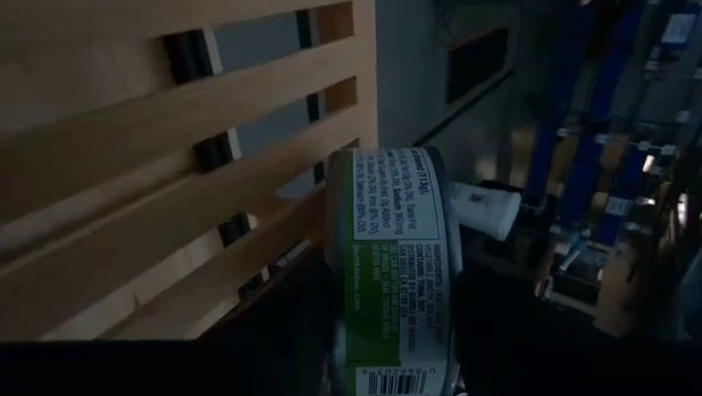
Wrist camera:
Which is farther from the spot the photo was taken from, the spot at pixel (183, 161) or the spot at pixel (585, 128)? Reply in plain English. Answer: Ranking the spot at pixel (183, 161) and the spot at pixel (585, 128) by depth, the farther comes out as the spot at pixel (585, 128).
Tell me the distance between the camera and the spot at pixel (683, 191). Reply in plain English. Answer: The camera is separated from the spot at pixel (683, 191) by 12.1 feet.
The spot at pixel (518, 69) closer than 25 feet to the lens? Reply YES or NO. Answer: YES
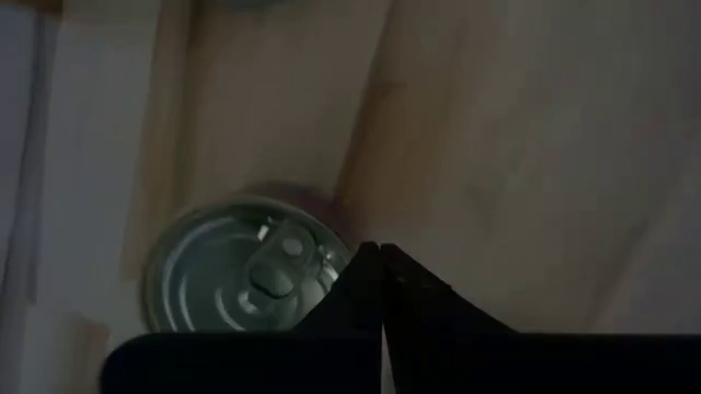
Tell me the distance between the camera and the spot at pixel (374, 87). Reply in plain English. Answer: The camera is separated from the spot at pixel (374, 87) by 0.5 feet.
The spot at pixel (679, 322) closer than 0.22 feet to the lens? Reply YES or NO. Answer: NO
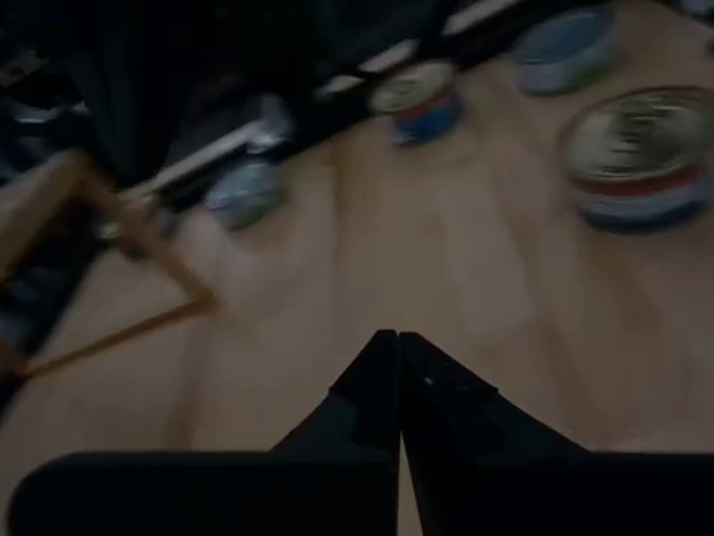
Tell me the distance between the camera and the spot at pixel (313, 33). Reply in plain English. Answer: The camera is separated from the spot at pixel (313, 33) by 1.7 feet.
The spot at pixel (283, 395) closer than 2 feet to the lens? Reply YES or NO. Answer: YES
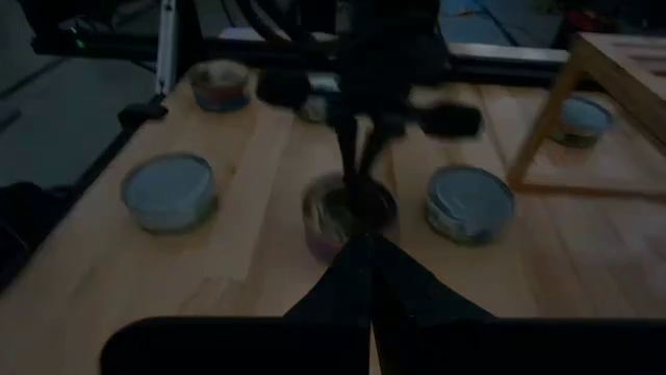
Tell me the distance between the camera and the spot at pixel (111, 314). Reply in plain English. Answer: The camera is separated from the spot at pixel (111, 314) by 0.9 feet.
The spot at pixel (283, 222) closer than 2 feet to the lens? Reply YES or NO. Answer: YES
